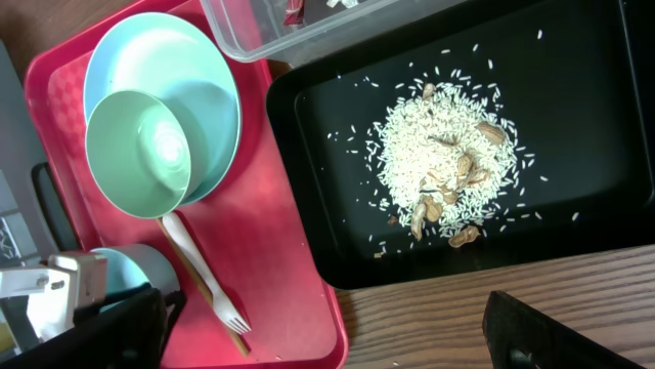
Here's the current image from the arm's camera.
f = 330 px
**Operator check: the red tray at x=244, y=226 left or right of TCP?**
Left

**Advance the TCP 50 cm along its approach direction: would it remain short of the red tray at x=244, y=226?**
No

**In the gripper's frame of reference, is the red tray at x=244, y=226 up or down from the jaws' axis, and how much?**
11.1 cm down

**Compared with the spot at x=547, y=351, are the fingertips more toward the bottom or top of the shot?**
Top

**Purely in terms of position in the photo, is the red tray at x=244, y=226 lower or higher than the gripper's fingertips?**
Higher

